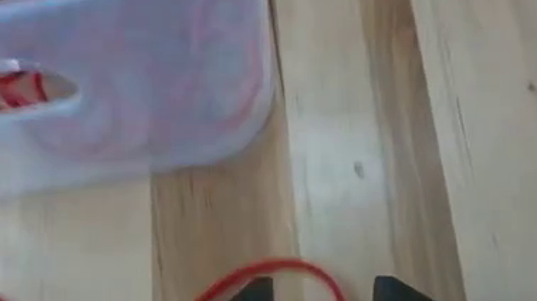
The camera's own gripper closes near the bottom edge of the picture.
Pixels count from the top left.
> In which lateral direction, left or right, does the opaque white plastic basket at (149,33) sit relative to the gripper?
Left
